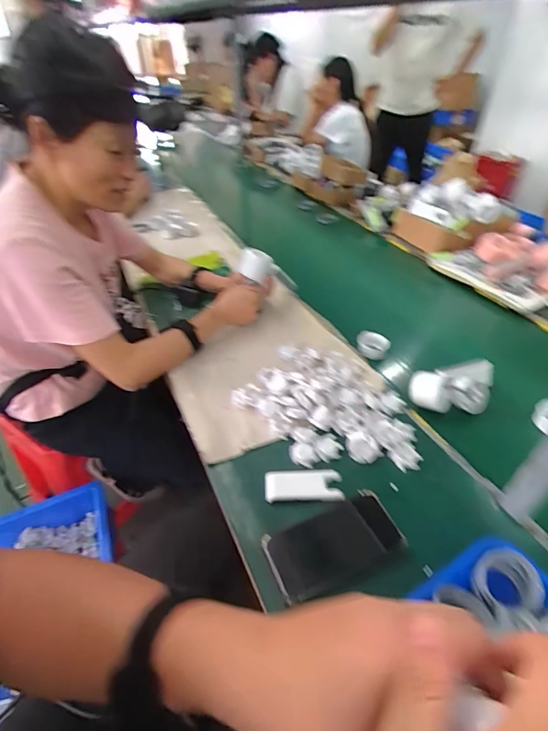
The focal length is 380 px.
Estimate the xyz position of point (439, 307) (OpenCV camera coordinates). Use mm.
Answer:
(656, -229, 1500)

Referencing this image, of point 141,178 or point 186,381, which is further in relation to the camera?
point 141,178

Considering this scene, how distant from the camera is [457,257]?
1072 mm

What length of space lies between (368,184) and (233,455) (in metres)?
1.266

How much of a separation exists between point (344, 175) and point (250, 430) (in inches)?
53.73

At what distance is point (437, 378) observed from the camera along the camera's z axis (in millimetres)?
634

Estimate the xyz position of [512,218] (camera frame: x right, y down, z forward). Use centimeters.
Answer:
(70.4, -43.4, 111.6)

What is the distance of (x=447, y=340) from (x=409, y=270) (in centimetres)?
35.7

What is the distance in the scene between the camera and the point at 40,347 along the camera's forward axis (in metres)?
0.778

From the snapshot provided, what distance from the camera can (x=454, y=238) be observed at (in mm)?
1096

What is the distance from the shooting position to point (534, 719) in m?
0.146

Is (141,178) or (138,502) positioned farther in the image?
(141,178)

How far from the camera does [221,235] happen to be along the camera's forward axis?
1.277 meters

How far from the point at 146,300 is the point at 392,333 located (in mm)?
1130

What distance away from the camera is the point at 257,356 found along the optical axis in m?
0.778

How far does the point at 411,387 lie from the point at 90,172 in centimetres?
66.6

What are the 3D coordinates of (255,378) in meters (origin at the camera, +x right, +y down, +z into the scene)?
(-0.034, 0.025, 0.713)

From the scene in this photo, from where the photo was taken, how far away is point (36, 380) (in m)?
0.851

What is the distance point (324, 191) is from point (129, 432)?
1257 millimetres

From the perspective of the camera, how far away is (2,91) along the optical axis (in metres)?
0.686

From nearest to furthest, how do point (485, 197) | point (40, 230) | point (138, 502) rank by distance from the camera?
point (40, 230) → point (485, 197) → point (138, 502)

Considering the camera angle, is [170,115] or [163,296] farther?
[163,296]

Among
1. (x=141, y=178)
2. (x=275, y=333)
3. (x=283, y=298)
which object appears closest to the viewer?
(x=275, y=333)
